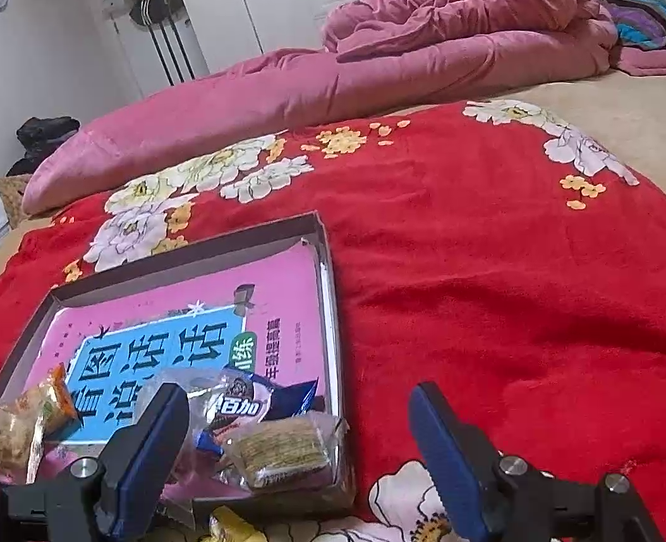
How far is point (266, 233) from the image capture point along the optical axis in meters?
0.325

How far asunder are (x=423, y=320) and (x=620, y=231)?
0.558 ft

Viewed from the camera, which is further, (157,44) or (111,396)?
(157,44)

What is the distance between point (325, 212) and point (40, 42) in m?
2.945

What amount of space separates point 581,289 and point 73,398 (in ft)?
1.226

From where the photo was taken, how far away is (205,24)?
7.061ft

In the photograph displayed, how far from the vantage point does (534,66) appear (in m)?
0.643

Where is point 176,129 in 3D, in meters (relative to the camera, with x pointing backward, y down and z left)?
(-0.631, -0.259, 0.278)

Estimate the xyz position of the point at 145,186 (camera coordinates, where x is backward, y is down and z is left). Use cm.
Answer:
(-56.7, -14.0, 30.1)

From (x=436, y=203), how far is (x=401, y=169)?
72 mm

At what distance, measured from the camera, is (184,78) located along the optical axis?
2.902 m

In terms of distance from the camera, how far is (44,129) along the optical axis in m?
1.697

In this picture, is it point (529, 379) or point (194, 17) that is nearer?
point (529, 379)

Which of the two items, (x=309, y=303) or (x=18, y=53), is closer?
(x=309, y=303)

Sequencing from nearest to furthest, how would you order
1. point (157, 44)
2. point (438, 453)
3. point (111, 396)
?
point (438, 453) → point (111, 396) → point (157, 44)

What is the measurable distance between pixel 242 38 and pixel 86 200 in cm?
216.6

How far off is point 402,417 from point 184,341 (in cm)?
17.2

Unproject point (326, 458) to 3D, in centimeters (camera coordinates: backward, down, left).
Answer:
(-14.8, 7.8, 0.1)

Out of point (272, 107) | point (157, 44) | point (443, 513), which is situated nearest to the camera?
point (443, 513)

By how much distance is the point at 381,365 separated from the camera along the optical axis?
21.7 cm

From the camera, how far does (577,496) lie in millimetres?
66

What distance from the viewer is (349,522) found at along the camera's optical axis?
0.500 ft

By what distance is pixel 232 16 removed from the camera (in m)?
2.131
